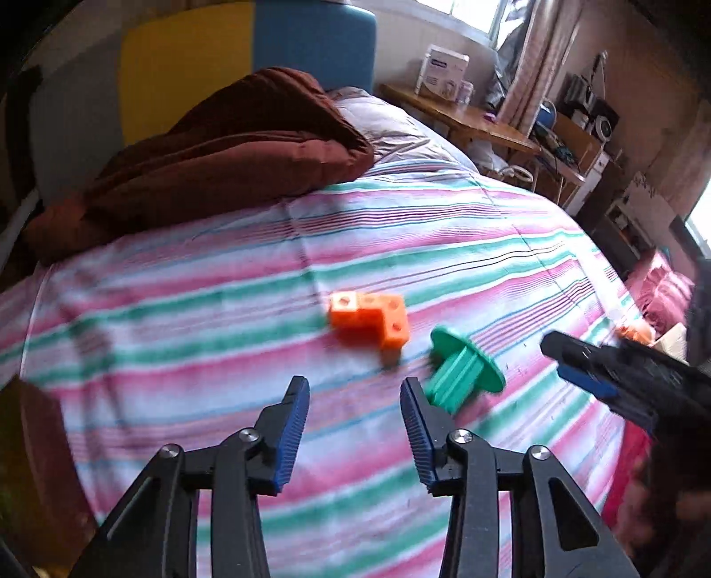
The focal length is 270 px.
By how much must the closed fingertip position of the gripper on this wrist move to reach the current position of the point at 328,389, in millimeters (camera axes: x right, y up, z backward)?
(-18, -22, -60)

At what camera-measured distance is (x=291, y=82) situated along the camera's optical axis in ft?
0.95

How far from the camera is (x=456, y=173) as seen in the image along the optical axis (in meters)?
0.41

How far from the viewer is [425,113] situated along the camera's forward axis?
0.71 meters

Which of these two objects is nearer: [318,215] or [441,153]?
[318,215]

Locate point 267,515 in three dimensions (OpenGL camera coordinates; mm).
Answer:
(-55, -130, -132)

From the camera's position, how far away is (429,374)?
0.21m

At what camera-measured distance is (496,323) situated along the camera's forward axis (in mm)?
252

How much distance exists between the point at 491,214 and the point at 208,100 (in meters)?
0.53

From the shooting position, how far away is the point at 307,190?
29.6 cm

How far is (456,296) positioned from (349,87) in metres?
0.72

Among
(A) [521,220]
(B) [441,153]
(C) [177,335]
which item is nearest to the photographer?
(C) [177,335]

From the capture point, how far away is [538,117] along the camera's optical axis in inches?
42.14

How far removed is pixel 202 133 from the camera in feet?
1.03

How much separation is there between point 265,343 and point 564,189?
6.886 feet

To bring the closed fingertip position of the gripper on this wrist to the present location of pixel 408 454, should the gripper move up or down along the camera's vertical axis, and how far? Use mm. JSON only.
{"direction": "down", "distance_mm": 67}

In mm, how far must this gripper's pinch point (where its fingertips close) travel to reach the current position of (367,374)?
74

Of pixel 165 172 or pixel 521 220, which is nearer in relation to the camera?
pixel 165 172

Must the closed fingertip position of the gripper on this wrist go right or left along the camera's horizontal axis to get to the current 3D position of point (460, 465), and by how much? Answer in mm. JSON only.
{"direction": "right", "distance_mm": 30}

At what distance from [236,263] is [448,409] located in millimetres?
217

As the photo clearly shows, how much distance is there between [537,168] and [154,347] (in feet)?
6.08

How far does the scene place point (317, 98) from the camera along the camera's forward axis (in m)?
0.29

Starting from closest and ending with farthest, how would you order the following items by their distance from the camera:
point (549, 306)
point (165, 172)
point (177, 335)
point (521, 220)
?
point (177, 335) < point (165, 172) < point (549, 306) < point (521, 220)

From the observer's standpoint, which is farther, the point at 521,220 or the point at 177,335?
the point at 521,220

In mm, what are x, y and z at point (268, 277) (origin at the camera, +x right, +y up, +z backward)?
(-75, 29, -234)

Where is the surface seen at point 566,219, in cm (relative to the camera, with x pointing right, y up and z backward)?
(48.5, 20.6, -45.4)
